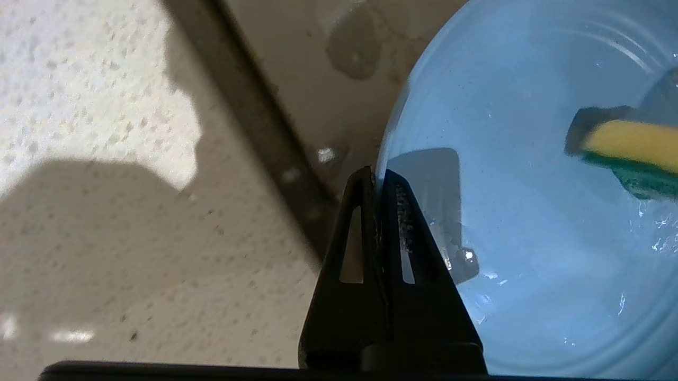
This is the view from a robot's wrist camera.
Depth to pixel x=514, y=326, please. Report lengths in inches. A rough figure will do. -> approximately 7 in
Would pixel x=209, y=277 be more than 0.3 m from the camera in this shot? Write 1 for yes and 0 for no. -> 0
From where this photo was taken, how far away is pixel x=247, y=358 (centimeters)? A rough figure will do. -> approximately 17 cm
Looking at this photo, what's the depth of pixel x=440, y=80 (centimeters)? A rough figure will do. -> approximately 14 cm
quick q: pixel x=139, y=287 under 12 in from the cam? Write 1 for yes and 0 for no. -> 1
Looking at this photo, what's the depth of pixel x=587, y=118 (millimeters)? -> approximately 163 mm
